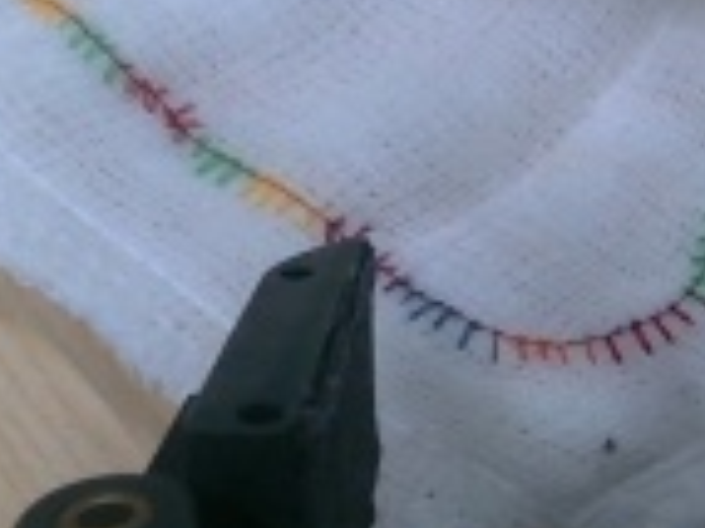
From the camera, how far is the surface at x=2, y=338? -> 0.127 m
What's the range from the camera to the surface at x=150, y=244? -> 0.111 m
How distant is the surface at x=209, y=333 from the surface at x=32, y=328? -> 0.030 m
Has the surface at x=32, y=328 got more than 0.051 m of space between it and the camera? Answer yes or no. -> yes
how far is the surface at x=406, y=456 from the surface at x=160, y=12 in real life -> 0.056 m
